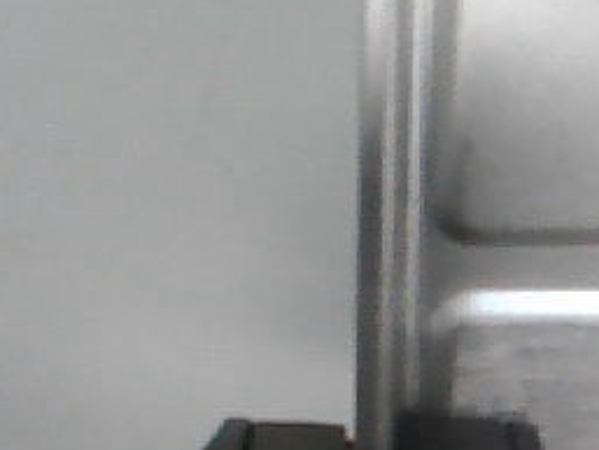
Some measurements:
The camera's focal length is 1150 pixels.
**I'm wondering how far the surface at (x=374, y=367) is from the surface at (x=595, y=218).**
2.8 centimetres

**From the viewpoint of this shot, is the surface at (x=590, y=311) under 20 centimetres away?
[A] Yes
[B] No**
[A]

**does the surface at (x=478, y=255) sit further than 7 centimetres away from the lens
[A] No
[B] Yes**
[B]

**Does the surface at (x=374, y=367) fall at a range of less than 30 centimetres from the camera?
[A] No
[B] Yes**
[B]

